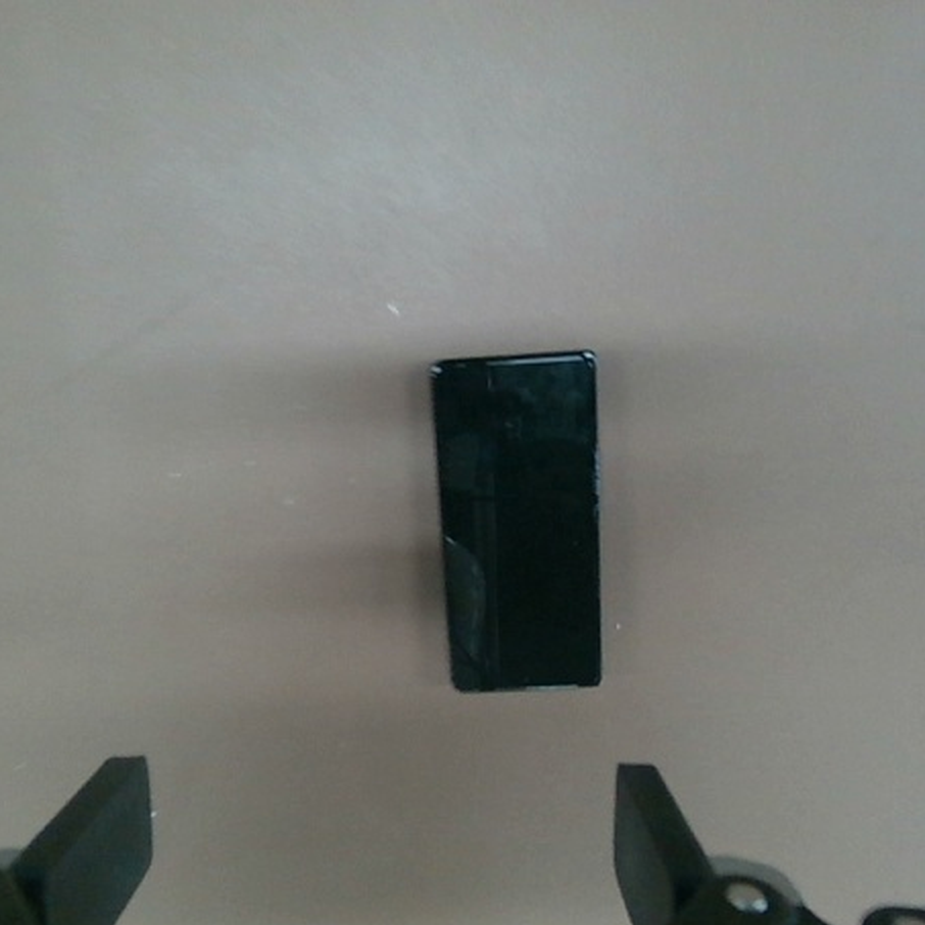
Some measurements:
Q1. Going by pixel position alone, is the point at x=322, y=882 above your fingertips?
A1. no

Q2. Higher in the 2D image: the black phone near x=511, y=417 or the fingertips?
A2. the black phone near x=511, y=417

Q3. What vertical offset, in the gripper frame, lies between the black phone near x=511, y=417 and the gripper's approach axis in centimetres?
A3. 7.1 centimeters up

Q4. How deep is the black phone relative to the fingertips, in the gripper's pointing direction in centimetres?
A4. 18.9 centimeters

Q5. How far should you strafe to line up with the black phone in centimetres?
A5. 4.3 centimeters to the right

